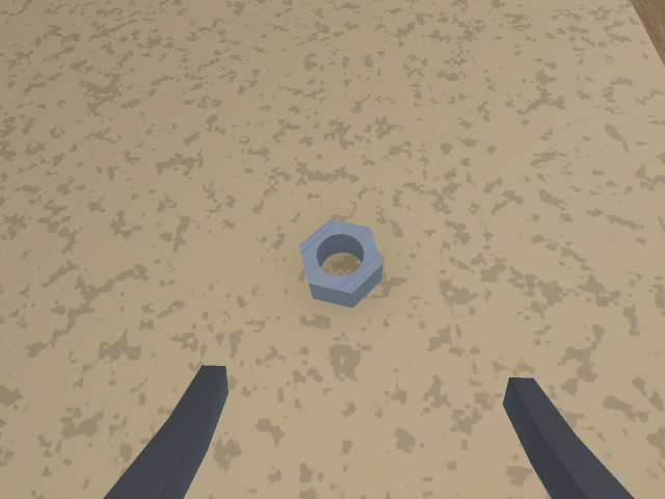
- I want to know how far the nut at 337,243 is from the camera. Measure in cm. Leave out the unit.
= 22.4
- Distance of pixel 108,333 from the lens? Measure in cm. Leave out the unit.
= 21.9
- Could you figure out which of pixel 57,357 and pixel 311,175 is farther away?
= pixel 311,175
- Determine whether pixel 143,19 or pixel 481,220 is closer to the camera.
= pixel 481,220
